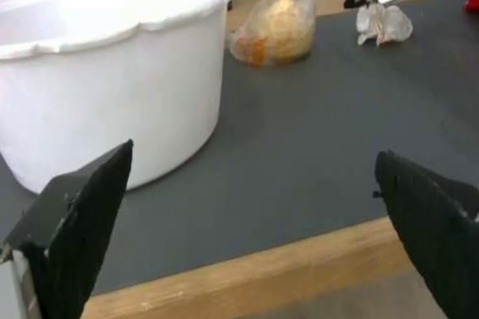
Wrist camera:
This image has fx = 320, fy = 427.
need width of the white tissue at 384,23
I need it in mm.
Around 43 mm across.
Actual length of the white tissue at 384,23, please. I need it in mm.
Estimated 69 mm.
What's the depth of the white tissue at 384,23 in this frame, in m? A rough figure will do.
0.41 m from the camera.
